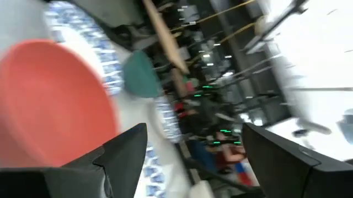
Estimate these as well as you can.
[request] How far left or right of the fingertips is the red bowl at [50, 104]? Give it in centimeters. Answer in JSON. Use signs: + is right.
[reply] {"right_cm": -17.7}
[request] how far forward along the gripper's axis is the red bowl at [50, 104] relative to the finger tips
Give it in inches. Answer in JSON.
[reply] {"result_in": 4.6}
